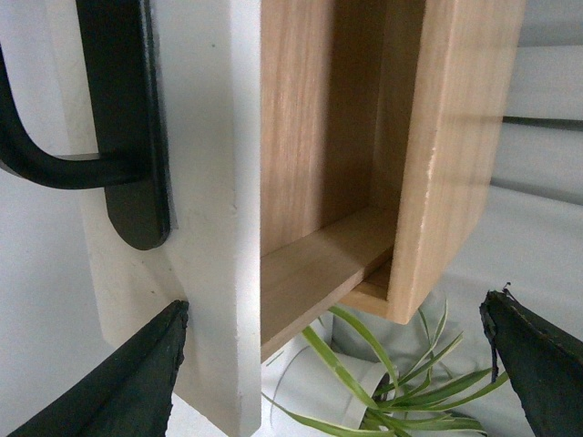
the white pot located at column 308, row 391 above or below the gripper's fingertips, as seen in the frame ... below
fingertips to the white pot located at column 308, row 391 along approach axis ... 8.9 in
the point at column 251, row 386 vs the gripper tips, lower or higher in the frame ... lower
